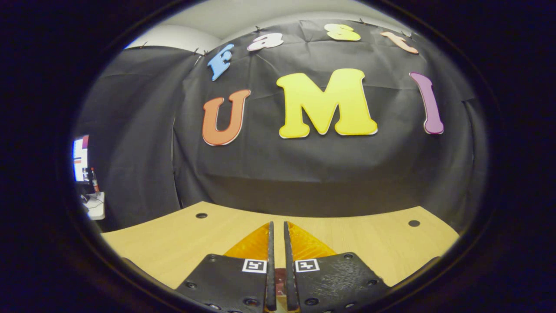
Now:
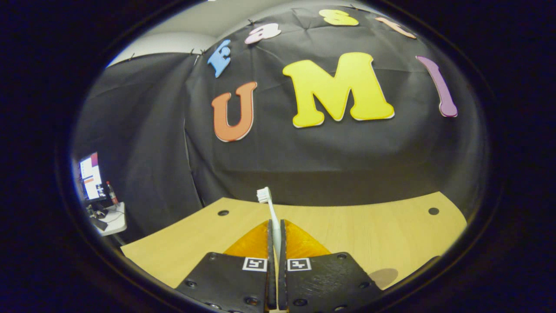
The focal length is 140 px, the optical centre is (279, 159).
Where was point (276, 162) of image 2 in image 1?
[258, 170]
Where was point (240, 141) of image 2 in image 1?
[226, 146]
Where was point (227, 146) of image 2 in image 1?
[213, 150]
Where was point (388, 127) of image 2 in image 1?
[370, 143]
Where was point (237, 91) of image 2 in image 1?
[230, 97]
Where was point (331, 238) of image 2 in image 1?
hidden
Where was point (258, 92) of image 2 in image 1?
[250, 100]
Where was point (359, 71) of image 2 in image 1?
[349, 87]
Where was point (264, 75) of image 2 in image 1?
[259, 84]
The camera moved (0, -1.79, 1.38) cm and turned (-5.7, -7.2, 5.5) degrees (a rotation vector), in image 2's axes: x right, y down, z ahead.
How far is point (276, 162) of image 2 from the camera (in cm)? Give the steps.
Same point in image 1: (258, 170)
Lens distortion: small
Without the rotation = (258, 170) rotated by (5.7, 7.2, -5.5) degrees = (276, 157)
Parallax in y = 157 - 162 = -5 px, too small to triangulate
Estimated depth ~ 58.2 cm
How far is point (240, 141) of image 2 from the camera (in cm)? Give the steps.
Same point in image 1: (226, 146)
Lens distortion: small
Without the rotation = (226, 146) rotated by (5.7, 7.2, -5.5) degrees = (243, 137)
Parallax in y = 137 - 141 = -4 px, too small to triangulate
Estimated depth ~ 67.1 cm
